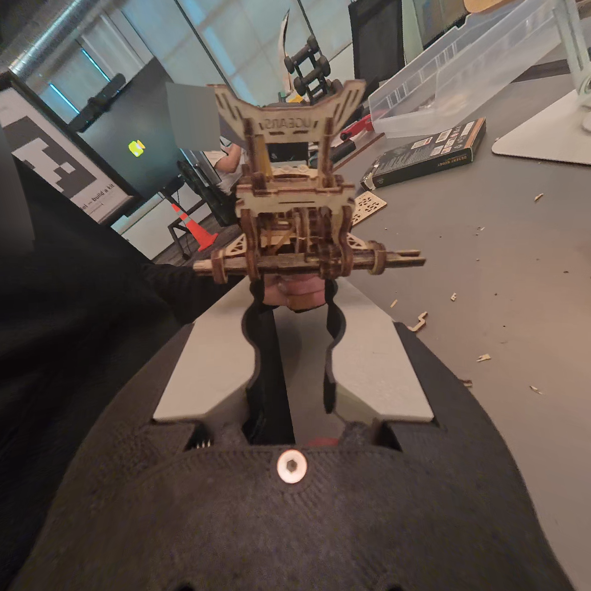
Identify whichever of pixel (211, 396) and pixel (262, 290) lies farther from the camera. -> pixel (262, 290)
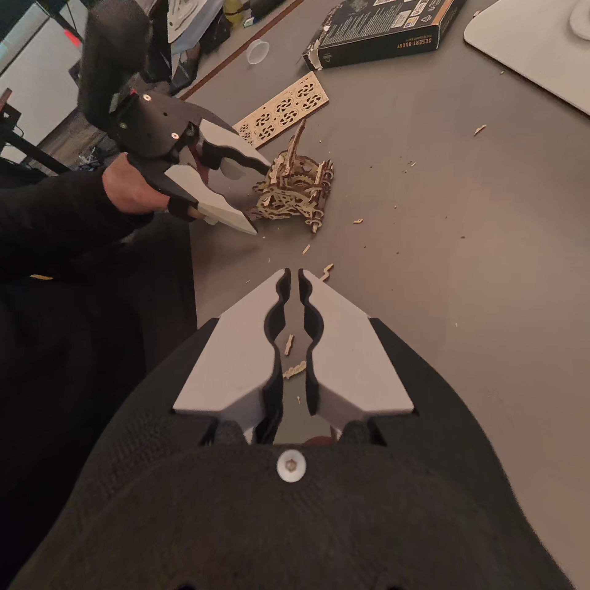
Identify whichever of pixel (553, 261) and pixel (101, 363) lies farther from the camera. -> pixel (101, 363)
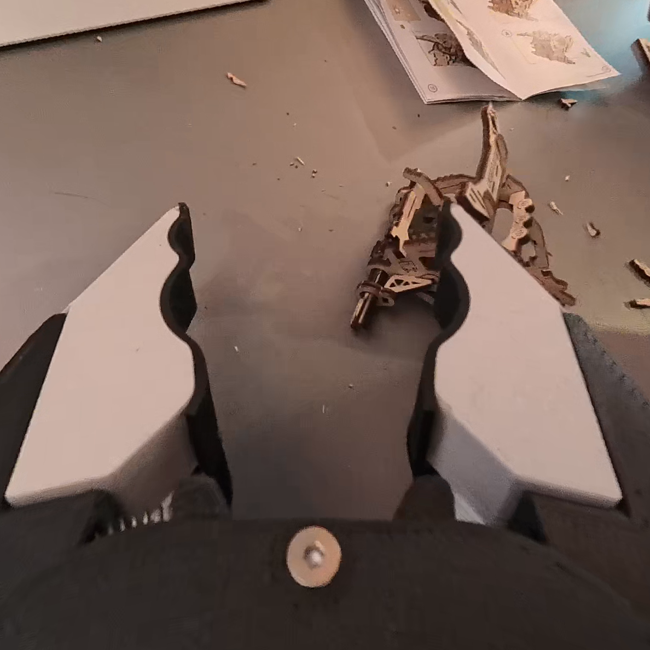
Identify whichever of pixel (352, 5) and pixel (174, 94) lies farther from the camera. -> pixel (352, 5)
